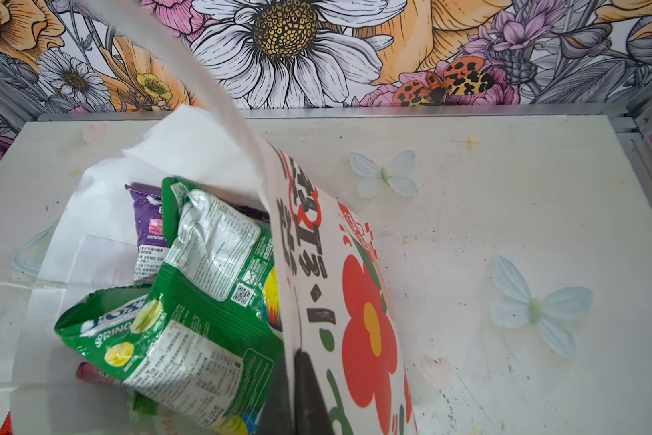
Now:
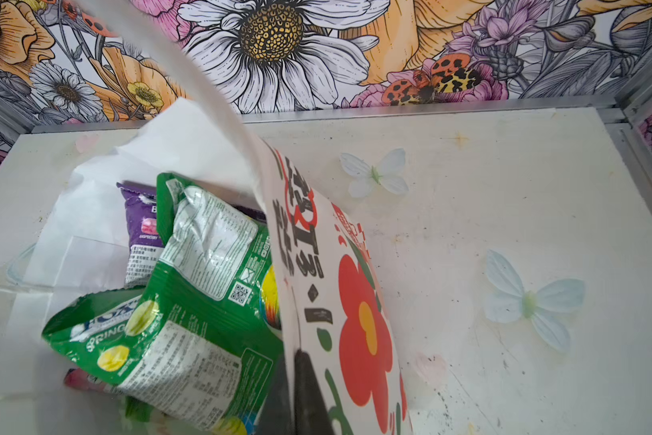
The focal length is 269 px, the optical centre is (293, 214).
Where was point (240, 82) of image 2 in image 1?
[251, 77]
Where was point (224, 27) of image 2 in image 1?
[238, 21]
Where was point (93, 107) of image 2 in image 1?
[101, 97]
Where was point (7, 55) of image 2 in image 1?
[15, 41]
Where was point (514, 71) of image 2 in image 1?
[527, 77]
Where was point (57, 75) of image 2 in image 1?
[66, 63]
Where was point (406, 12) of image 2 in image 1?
[422, 13]
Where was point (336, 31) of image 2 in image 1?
[350, 29]
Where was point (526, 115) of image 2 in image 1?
[538, 121]
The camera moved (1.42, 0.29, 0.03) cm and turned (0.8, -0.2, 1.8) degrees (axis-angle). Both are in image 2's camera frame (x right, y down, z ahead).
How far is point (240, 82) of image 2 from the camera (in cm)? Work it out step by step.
Match in image 1: (251, 77)
Lens distortion: small, but non-square pixels can throw off triangulation
Depth: about 49.0 cm
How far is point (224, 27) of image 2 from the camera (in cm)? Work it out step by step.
Match in image 1: (238, 21)
Lens distortion: small, but non-square pixels can throw off triangulation
Depth: about 40.9 cm
